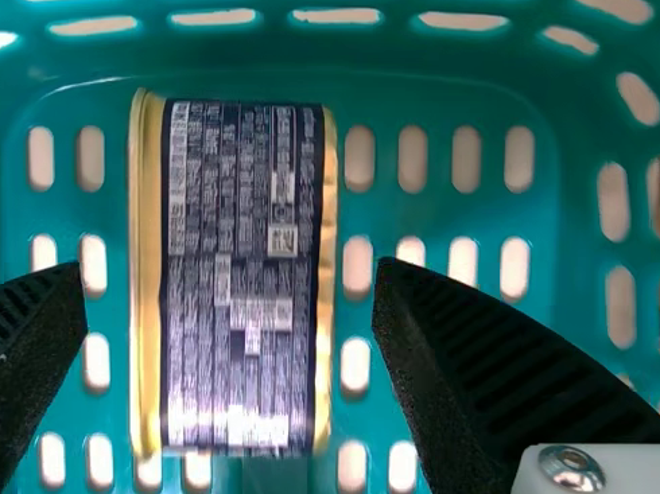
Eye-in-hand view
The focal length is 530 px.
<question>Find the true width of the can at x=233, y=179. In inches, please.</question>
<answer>2.0 inches</answer>
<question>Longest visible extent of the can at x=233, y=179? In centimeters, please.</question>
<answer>8.9 centimeters</answer>
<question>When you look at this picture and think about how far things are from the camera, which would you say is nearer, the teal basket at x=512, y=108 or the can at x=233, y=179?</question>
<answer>the can</answer>
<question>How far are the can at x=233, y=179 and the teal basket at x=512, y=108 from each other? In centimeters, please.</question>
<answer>10.8 centimeters</answer>
